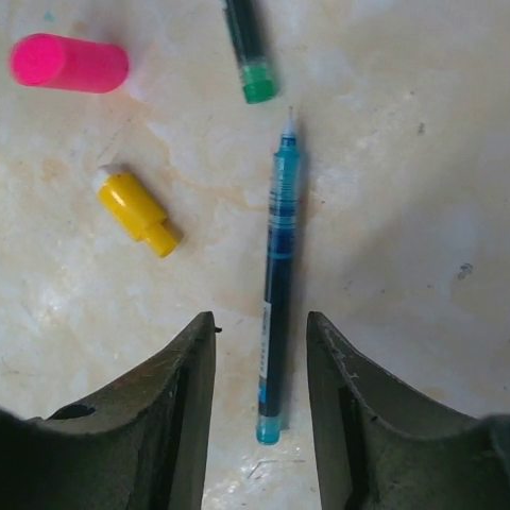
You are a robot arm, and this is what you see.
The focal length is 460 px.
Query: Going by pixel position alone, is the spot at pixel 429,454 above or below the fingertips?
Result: The spot at pixel 429,454 appears below the fingertips in the photo.
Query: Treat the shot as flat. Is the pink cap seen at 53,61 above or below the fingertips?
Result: The pink cap seen at 53,61 appears above the fingertips in the shot.
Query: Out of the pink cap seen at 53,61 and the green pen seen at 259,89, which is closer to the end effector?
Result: Pretty sure it's the green pen.
